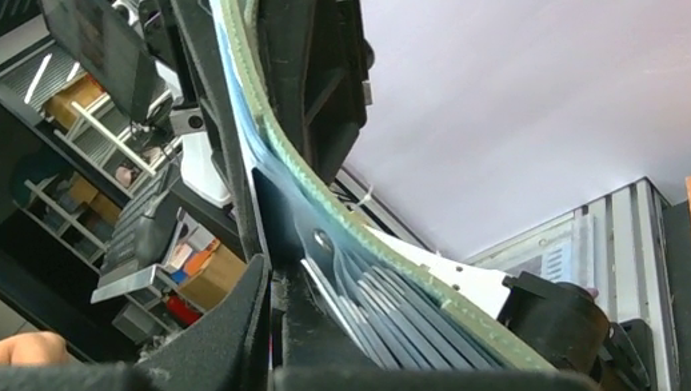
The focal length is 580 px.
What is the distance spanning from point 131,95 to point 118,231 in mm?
232

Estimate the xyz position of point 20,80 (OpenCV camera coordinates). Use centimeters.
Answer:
(-245.7, -86.9, 414.2)

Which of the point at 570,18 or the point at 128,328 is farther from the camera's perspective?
the point at 128,328

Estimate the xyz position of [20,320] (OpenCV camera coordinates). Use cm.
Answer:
(-224.4, 86.7, 378.5)

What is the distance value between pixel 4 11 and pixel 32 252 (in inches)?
71.93

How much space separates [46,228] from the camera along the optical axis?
4.394 metres

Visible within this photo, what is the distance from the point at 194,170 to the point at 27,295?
4007 millimetres

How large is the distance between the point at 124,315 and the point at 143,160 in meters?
1.490

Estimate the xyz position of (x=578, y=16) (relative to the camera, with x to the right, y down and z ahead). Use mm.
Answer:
(233, -180, 593)

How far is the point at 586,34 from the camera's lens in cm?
60.1

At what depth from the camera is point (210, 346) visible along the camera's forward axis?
3.32 inches

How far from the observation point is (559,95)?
0.650 metres

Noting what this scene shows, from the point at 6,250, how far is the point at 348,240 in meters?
4.831

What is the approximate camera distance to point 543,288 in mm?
432

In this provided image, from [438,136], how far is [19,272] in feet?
13.071

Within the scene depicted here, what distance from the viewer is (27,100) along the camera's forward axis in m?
4.095

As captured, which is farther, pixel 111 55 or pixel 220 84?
pixel 111 55

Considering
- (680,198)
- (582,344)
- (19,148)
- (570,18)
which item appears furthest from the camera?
(19,148)

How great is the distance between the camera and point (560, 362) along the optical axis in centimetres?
40.3

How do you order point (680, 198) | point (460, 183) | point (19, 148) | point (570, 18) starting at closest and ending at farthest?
point (570, 18), point (680, 198), point (460, 183), point (19, 148)

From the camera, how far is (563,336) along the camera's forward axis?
40.9cm

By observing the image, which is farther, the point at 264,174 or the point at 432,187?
the point at 432,187

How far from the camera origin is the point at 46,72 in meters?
4.186
